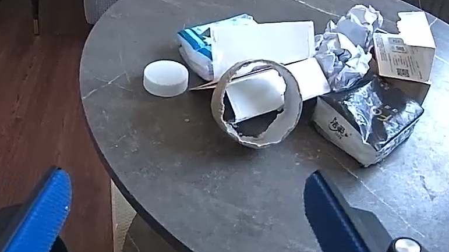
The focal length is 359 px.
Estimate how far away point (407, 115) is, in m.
0.20
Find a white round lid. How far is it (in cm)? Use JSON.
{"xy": [166, 77], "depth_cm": 24.1}
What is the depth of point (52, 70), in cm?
113.1
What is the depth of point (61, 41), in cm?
128.5
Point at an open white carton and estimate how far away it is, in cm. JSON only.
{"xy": [404, 46], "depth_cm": 23.1}
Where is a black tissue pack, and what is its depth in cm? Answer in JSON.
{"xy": [368, 119], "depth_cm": 19.7}
